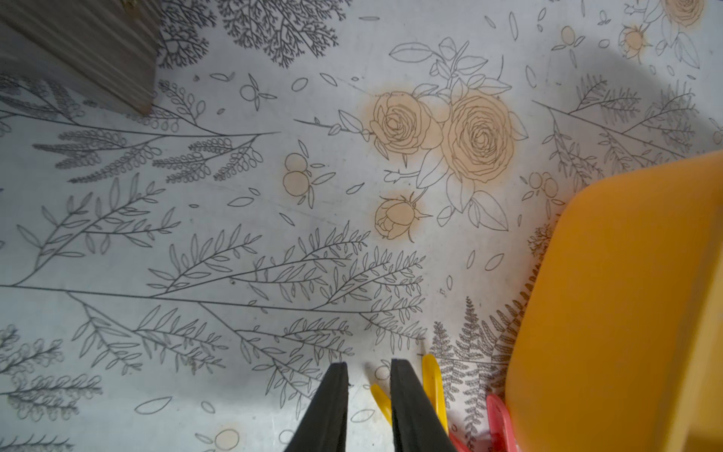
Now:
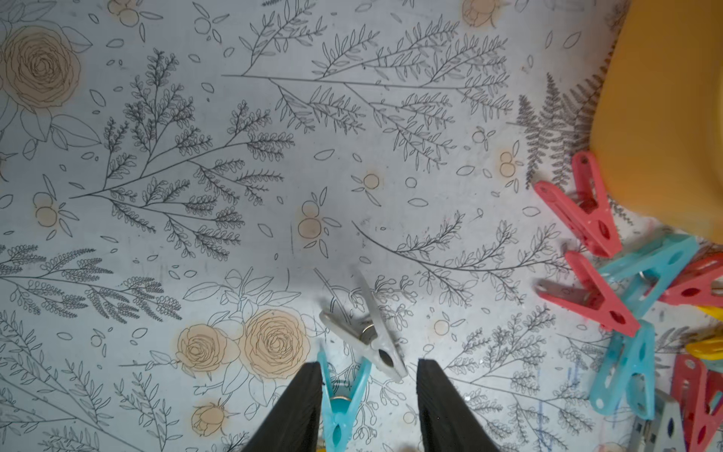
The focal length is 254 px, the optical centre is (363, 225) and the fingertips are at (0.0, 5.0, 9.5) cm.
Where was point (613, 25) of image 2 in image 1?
[534, 249]
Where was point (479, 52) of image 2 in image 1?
[391, 270]
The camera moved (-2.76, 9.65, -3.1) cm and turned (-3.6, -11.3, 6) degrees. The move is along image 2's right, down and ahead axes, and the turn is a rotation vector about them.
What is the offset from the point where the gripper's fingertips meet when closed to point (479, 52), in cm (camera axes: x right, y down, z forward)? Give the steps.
Match in image 1: (391, 270)
Lens distortion: small
Without the rotation = (391, 270) rotated by (3.6, 11.3, -6) degrees = (447, 249)
Disparity in y = 249 - 52 = 197 px
Pixels from centre = 249 - 225 = 24 px
Depth = (focal length * move down - pixels from centre * move ahead) / disparity = (254 * 9.65 - 24 * (-3.1)) / 197 = (2451.1 - (-74.4)) / 197 = 2525.5 / 197 = 12.8 cm
Right of the camera: about 5.8 cm
Down from the camera: about -8.2 cm
From the fingertips = (right, down, depth) - fingertips = (5.8, -8.2, 12.8) - (0.0, 5.0, 9.5) = (5.8, -13.2, 3.3) cm
Would closing now pinch that exact spot? no
